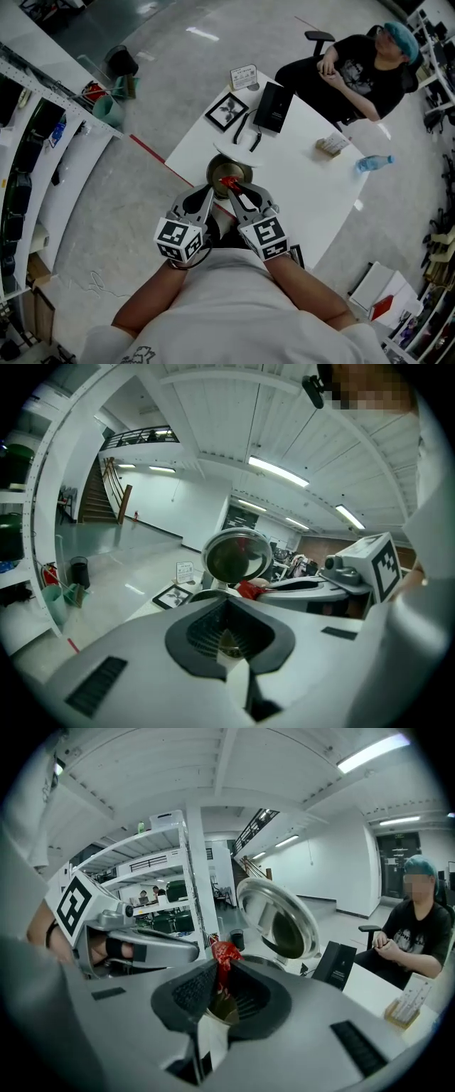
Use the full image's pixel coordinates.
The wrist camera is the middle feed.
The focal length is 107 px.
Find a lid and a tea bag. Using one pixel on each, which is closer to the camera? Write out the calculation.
Lid: at (236, 555), depth: about 18.5 cm
Tea bag: at (248, 589), depth: about 12.9 cm
Compare the depths: 12.9 < 18.5
Answer: tea bag
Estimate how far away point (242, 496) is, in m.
4.34
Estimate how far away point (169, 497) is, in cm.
369.4
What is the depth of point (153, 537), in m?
2.90
